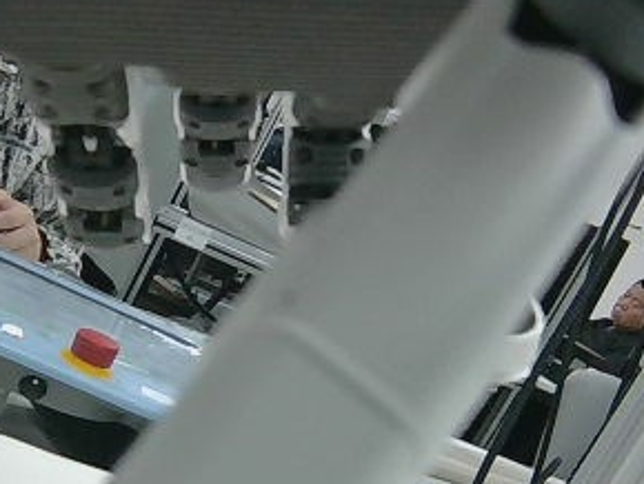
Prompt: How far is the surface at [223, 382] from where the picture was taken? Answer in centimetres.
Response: About 6.8 cm.

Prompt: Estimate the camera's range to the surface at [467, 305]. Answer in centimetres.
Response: It's roughly 6.8 cm from the lens.

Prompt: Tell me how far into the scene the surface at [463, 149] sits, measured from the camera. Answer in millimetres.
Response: Its depth is about 70 mm.

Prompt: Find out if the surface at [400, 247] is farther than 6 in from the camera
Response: No

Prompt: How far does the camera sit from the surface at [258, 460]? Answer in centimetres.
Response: Somewhere near 6.5 cm.

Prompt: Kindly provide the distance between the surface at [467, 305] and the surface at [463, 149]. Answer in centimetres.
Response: That's roughly 1.0 cm.

